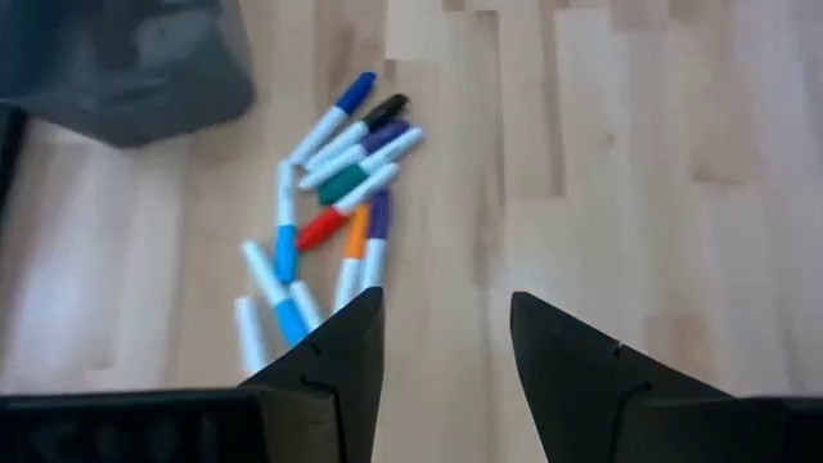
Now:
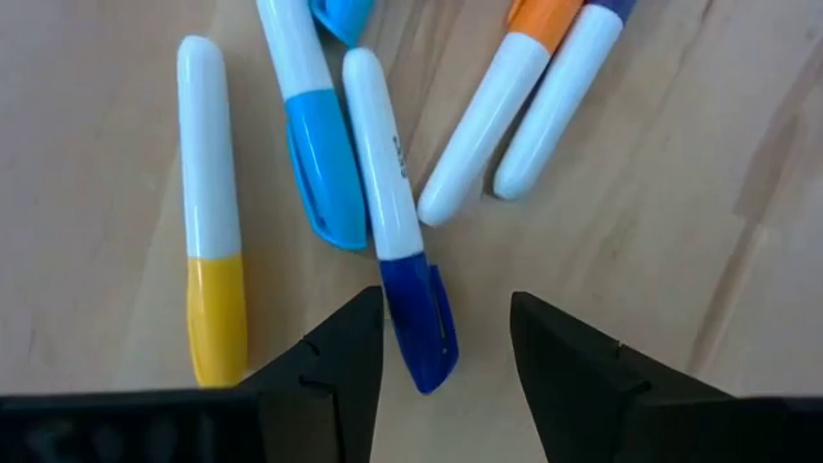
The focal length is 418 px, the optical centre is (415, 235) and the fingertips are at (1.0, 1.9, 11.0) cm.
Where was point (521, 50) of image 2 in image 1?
[350, 263]
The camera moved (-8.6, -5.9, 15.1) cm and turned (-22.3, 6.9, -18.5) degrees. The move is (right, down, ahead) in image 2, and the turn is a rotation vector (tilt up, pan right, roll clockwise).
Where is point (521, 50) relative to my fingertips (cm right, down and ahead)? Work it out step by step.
Same point in image 1: (350, 263)
Lens distortion: small
Corrected for the turn = (350, 263) rotated by (22.3, -6.9, 18.5) degrees = (313, 63)
Disparity in x = 313 - 521 = -208 px
Pixels from centre = 313 - 415 = -102 px
Depth = (focal length * move right - pixels from centre * move ahead) / disparity = (418 * (-8.6) - (-102) * 15.1) / (-208) = (-3594.8 - (-1540.2)) / (-208) = -2054.6 / (-208) = 9.9 cm
Right of the camera = (x - centre x) * depth / focal length = (521 - 415) * 9.9 / 418 = 2.5 cm
Down from the camera = (y - centre y) * depth / focal length = (50 - 235) * 9.9 / 418 = -4.4 cm
From the fingertips = (right, down, depth) - fingertips = (2.5, -4.4, 9.9) - (1.0, 1.9, 11.0) = (1.5, -6.3, -1.1) cm
Would the fingertips close on that exact spot? no
